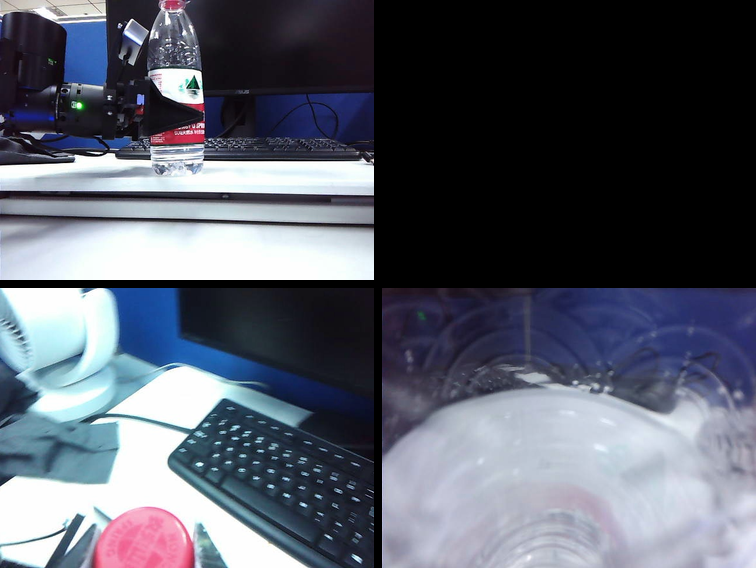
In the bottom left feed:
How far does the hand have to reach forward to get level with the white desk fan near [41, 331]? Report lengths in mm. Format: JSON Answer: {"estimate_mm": 352}
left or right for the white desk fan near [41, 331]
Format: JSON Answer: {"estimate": "left"}
